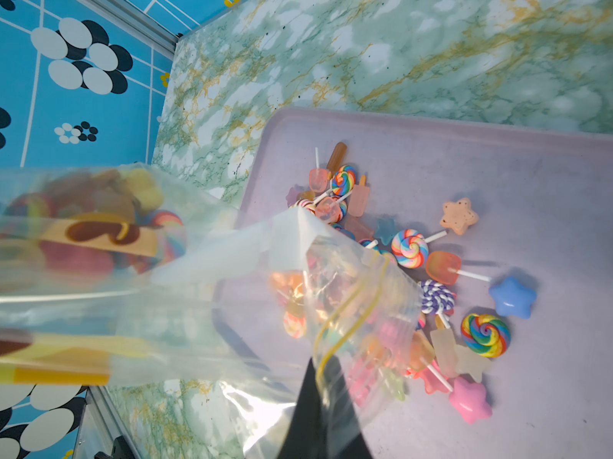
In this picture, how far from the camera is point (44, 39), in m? 0.474 m
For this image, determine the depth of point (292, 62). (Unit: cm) 32.4 cm
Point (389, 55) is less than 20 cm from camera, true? no
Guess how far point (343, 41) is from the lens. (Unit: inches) 10.9 in
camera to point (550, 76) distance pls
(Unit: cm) 16.4 cm
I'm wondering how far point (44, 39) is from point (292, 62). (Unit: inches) 19.5 in
